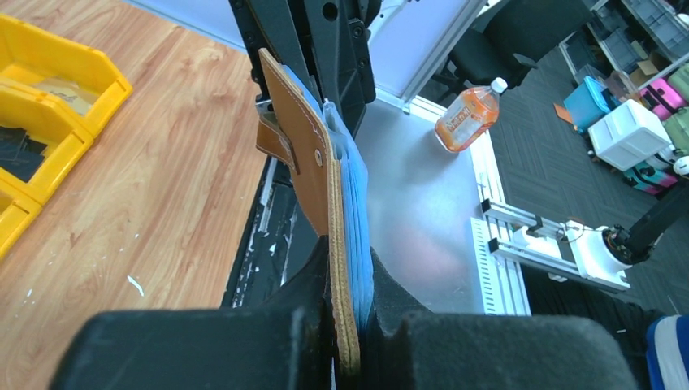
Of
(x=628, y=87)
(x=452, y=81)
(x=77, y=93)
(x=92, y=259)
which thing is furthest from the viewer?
(x=628, y=87)

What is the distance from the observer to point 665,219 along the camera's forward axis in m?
0.739

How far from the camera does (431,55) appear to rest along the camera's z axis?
0.839 metres

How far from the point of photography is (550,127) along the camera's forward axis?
335.4cm

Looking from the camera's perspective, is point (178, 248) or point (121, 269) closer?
point (121, 269)

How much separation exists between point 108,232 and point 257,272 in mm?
208

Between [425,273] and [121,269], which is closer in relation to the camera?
[121,269]

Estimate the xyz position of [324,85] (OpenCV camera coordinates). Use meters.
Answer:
(-0.012, -0.053, 0.163)

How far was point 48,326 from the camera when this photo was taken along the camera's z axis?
1.299 ft

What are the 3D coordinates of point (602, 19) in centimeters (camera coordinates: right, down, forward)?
(310.5, -220.3, 427.4)

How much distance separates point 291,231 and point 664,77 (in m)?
4.510

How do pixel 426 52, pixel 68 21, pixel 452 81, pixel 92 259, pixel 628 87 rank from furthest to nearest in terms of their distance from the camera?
pixel 628 87, pixel 452 81, pixel 426 52, pixel 68 21, pixel 92 259

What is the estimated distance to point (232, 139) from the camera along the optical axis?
64.1 centimetres

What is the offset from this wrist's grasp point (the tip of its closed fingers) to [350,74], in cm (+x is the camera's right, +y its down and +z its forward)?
(0.1, -9.0, 5.3)

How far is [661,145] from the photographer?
3.118m

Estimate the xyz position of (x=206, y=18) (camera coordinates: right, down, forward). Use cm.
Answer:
(-32.5, -40.7, 78.4)

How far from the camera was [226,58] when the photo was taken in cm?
74.3

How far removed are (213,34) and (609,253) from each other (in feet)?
3.458

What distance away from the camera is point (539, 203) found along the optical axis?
2.557 metres

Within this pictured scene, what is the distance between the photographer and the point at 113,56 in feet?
2.049

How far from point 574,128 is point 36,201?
4.222 m

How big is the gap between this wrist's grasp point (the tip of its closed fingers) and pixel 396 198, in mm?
599

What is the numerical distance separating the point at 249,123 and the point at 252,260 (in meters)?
0.281

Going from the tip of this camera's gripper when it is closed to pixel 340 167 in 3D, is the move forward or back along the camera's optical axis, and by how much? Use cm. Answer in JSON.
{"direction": "back", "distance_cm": 4.9}

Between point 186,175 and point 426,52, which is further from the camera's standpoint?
point 426,52

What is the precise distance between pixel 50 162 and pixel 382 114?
2.130 ft

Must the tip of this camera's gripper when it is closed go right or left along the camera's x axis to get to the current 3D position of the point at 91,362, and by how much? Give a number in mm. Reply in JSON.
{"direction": "left", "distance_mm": 22}
